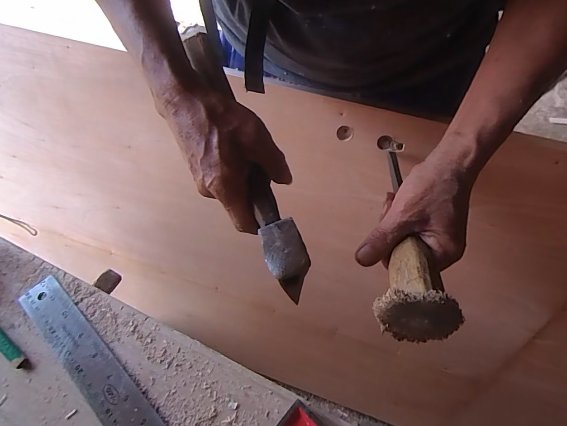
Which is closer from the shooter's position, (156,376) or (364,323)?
(156,376)

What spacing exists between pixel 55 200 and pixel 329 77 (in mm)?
673

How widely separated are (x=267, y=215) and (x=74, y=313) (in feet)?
0.701

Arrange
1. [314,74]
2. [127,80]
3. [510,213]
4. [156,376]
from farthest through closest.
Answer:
[127,80] → [510,213] → [314,74] → [156,376]

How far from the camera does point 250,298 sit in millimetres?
728

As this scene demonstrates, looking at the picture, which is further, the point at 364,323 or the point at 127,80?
the point at 364,323

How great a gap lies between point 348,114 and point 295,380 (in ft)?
2.285

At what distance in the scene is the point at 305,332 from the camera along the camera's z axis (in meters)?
0.736

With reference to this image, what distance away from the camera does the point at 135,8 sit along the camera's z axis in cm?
26.5

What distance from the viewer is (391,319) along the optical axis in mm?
245

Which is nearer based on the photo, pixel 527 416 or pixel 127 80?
pixel 127 80

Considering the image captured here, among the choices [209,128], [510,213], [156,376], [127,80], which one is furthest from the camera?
[127,80]

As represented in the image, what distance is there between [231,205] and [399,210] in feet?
0.485

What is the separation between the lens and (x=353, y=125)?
0.465 metres

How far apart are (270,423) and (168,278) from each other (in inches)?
22.33

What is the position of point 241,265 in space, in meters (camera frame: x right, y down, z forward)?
(-0.087, 0.109, 0.688)

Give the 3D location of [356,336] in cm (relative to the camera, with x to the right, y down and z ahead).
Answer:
(15.1, 25.6, 69.4)

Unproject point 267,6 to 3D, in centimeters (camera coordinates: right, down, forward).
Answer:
(-1.6, -19.9, 32.2)

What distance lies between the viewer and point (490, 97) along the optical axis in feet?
0.930

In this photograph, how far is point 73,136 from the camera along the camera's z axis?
619 mm

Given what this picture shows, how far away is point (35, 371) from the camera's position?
0.972ft

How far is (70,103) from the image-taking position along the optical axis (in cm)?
57.3

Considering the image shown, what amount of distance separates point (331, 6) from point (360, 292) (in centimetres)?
48.6
